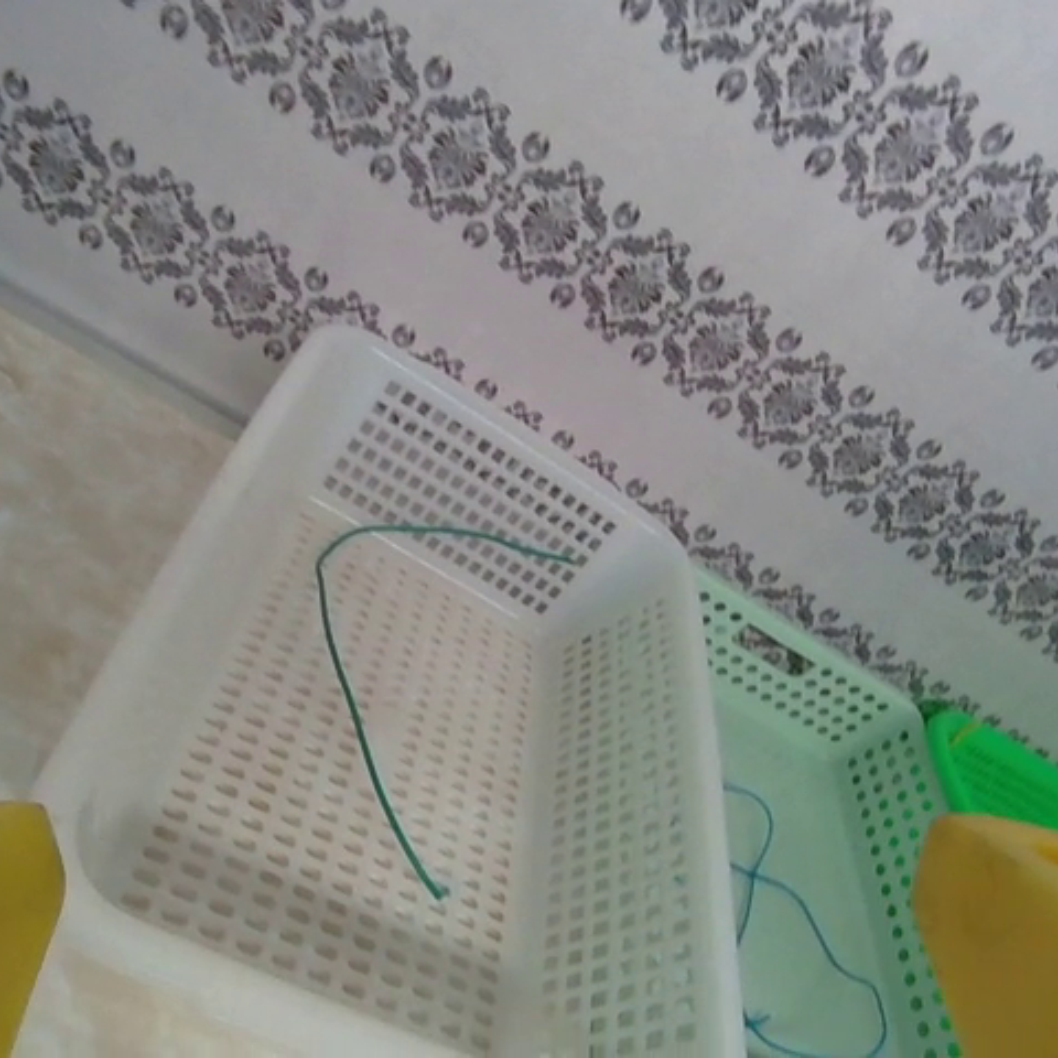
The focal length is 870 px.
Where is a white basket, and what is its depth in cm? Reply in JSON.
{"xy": [536, 695], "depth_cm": 52.3}
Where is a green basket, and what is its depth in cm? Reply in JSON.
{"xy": [997, 776], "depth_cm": 66.6}
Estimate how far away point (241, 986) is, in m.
0.232
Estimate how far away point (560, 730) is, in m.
0.496
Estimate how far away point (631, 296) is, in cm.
48.6
